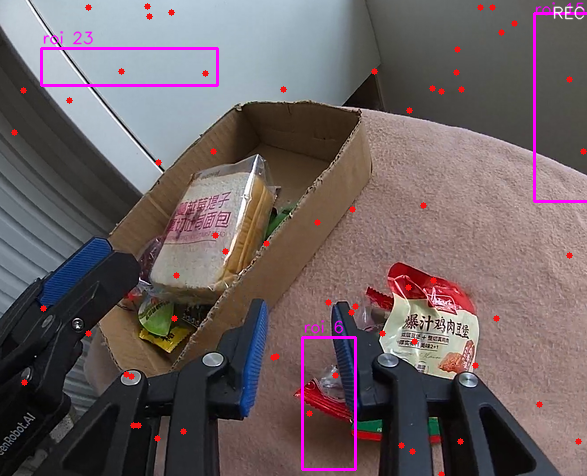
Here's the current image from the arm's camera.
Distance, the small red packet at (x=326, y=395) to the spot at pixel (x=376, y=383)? 7.6 cm
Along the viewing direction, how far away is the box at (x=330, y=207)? 19.5 cm
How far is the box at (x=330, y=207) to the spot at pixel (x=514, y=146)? 20.2 cm
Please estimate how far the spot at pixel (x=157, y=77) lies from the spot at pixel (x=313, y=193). 25.0 cm
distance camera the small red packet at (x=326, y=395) 13.2 cm
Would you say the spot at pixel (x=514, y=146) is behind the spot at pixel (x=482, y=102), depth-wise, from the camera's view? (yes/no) no
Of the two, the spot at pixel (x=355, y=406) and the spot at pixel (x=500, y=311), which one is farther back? the spot at pixel (x=500, y=311)
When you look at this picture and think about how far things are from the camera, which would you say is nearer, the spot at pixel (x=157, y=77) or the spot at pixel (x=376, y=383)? the spot at pixel (x=376, y=383)
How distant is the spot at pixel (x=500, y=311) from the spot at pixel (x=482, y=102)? 63.2 cm
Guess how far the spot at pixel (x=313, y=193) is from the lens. 16.6 cm
